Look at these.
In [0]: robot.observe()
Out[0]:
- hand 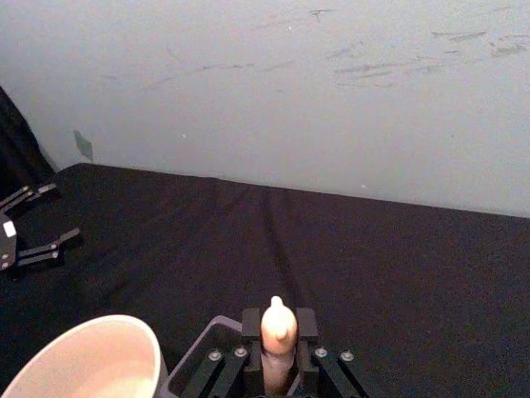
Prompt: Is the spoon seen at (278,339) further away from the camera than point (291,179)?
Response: No

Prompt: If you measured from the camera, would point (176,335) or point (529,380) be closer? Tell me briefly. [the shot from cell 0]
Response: Point (529,380).

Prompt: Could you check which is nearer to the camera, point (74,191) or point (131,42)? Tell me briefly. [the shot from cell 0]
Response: The closer one is point (131,42).

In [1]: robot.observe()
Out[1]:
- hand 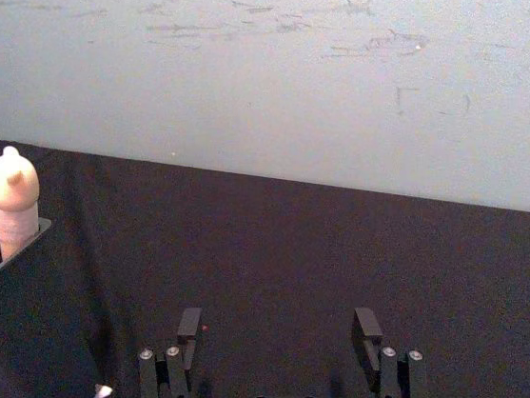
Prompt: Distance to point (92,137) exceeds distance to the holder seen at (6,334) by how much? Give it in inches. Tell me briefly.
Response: Around 13.4 inches deeper.

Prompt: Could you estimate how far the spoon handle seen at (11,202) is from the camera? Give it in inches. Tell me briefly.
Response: 5.5 inches or so.

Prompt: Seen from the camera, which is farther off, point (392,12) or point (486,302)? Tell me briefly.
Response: Point (392,12) lies farther out.

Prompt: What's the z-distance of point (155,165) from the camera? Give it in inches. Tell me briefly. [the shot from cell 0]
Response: 27.1 inches.

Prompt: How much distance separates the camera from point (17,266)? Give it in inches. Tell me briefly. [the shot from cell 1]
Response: Looks like 5.8 inches.

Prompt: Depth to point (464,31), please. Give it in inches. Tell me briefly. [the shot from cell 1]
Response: 12.8 inches, roughly.

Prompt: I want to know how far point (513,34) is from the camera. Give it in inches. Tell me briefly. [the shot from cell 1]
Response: Roughly 12.5 inches.

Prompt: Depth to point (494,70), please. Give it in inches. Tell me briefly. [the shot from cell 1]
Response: Maybe 13.2 inches.

